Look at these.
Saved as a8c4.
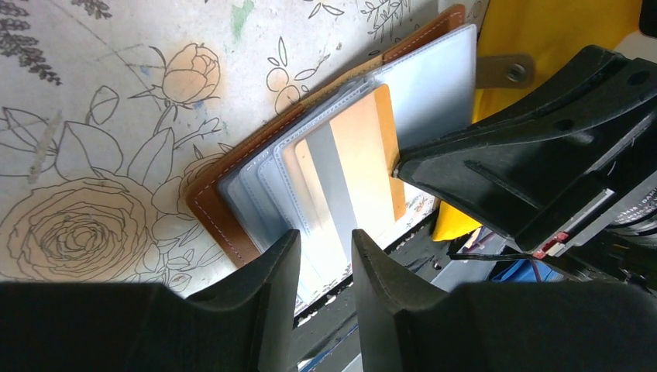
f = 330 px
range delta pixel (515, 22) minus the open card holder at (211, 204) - 0.079 meters
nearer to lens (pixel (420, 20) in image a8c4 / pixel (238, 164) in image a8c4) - Pixel (238, 164) in image a8c4
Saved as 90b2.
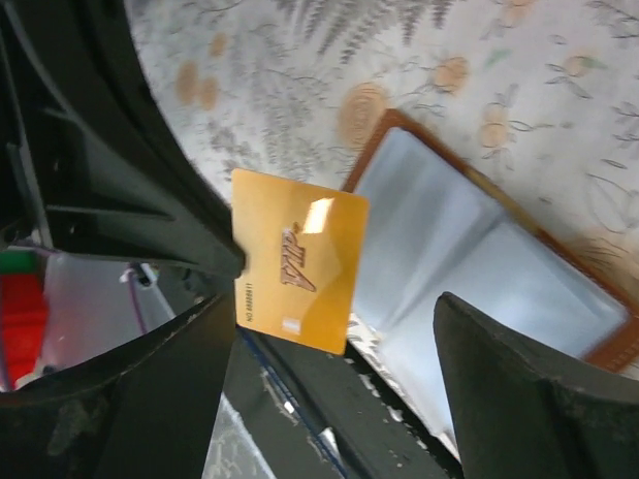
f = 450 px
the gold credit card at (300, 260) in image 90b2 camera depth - 0.184 meters
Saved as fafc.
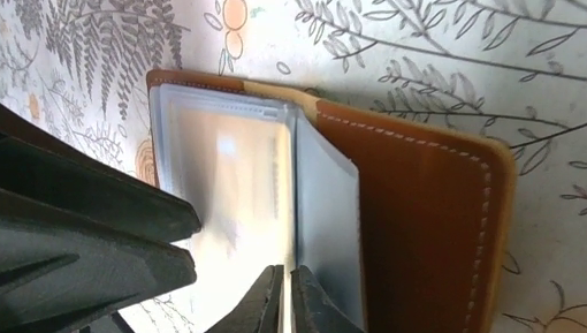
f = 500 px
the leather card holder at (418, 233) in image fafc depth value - 0.118 meters
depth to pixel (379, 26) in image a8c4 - 0.147 meters
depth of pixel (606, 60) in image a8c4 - 0.160 meters
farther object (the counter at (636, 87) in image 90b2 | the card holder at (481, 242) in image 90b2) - The card holder
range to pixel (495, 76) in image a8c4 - 0.215 meters
